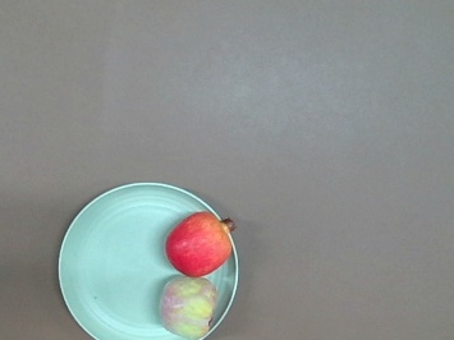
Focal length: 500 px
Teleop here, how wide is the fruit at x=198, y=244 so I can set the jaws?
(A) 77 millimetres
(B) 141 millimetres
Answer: A
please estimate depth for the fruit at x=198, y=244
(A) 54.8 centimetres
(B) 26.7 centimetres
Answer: A
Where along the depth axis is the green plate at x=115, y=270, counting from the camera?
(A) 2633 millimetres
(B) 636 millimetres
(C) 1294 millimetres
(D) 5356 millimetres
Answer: B
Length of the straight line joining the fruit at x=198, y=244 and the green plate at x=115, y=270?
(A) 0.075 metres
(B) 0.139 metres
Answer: B
